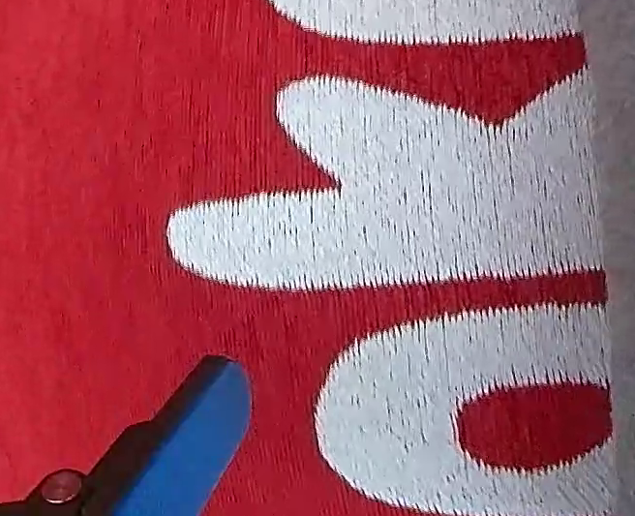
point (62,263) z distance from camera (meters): 0.20
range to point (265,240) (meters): 0.17
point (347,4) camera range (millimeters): 163
